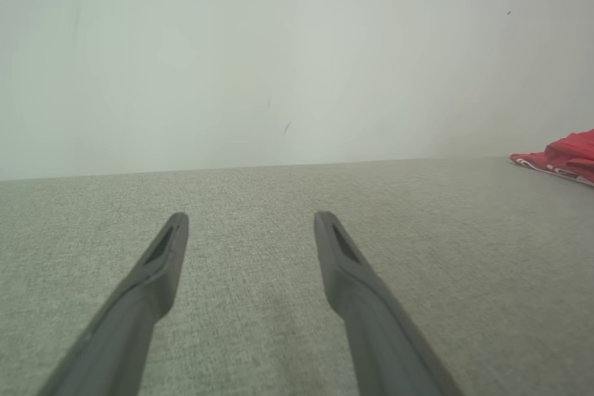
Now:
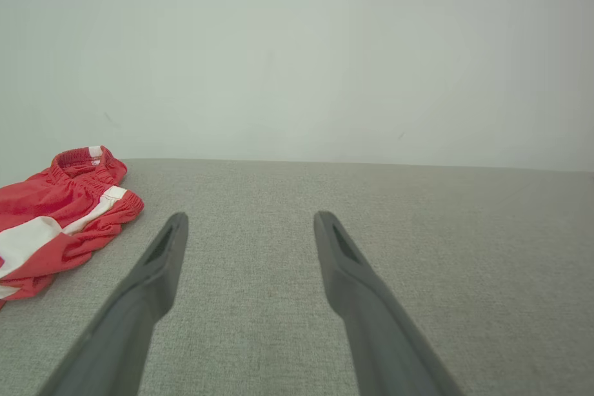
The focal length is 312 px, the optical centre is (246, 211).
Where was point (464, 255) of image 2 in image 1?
[481, 343]
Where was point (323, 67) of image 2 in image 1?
[172, 14]
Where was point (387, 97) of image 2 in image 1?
[268, 62]
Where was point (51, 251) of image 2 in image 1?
out of view
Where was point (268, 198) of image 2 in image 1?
[25, 251]
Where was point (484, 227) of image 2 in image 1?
[471, 254]
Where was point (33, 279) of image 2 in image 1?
out of view
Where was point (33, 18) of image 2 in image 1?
out of view
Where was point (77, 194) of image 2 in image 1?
out of view
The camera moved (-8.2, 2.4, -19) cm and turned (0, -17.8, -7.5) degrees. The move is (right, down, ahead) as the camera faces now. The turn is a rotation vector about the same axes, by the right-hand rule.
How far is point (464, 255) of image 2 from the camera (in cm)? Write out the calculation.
In image 1: (481, 343)
Lens distortion: too large to triangulate
Depth by eye ≈ 27.2 cm
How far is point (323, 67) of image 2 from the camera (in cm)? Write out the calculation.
In image 1: (172, 14)
Lens distortion: small
With the camera's turn undone = (172, 14) rotated by (0, 17.8, 7.5) degrees = (296, 15)
Disparity in y = 15 − 67 = -52 px
Pixels from centre = 15 − 211 = -196 px
Depth = (focal length × move down − pixels from centre × move ahead) ÷ disparity = (312 × 2.4 − (-196) × (-19)) ÷ (-52) = (748.8 − 3724) ÷ (-52) = -2975.2 ÷ (-52) = 57.2 cm
